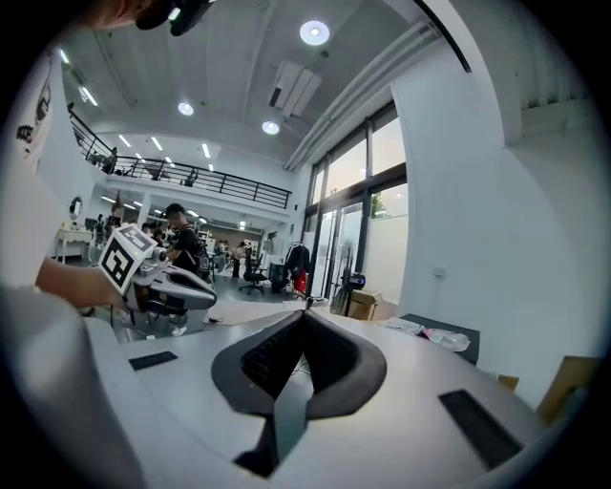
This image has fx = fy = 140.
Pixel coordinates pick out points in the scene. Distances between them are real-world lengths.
point (404, 216) to point (400, 137) dist: 1.5 meters.
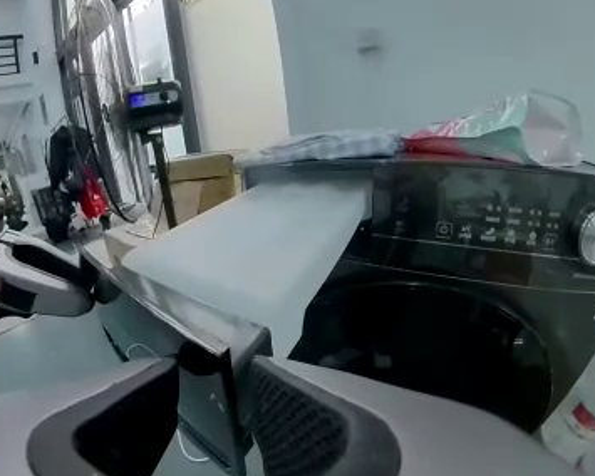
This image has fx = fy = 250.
point (242, 76) to point (185, 52) dist: 0.6 meters.
